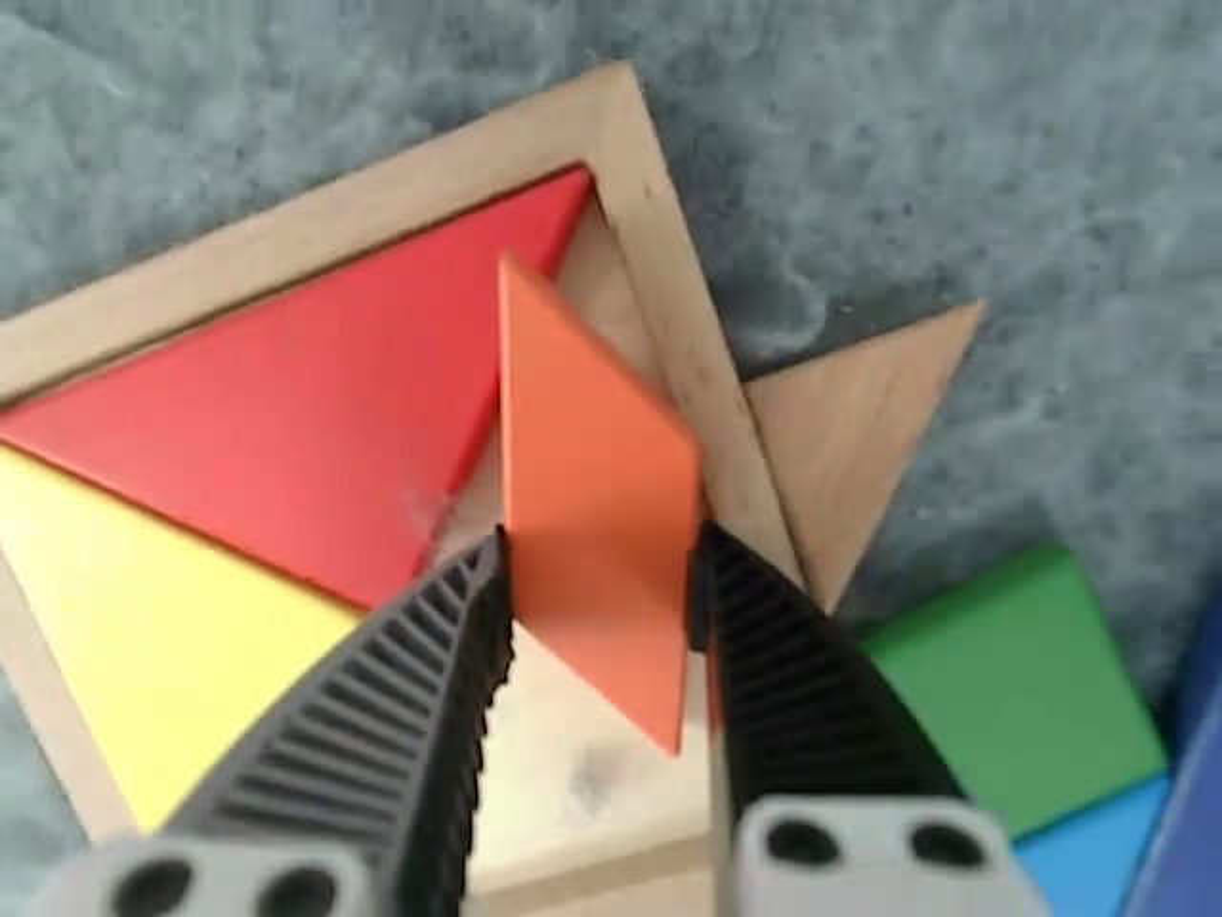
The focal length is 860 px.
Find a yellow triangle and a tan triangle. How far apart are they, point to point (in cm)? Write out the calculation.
Yellow triangle: at (134, 633), depth ≈ 13.1 cm
Tan triangle: at (850, 430), depth ≈ 11.9 cm
Offset across the image ≈ 10.9 cm
Depth offset = 13.1 - 11.9 = 1.2 cm
Total distance = sqrt(offset across the image^2 + depth offset^2) = sqrt(10.9^2 + 1.2^2) = 11.0 cm
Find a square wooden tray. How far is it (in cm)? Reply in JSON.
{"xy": [659, 191], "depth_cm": 11.7}
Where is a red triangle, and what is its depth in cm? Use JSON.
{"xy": [289, 430], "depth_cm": 12.5}
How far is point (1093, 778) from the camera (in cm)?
12.2
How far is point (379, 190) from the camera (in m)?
0.120
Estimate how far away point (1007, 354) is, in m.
0.123
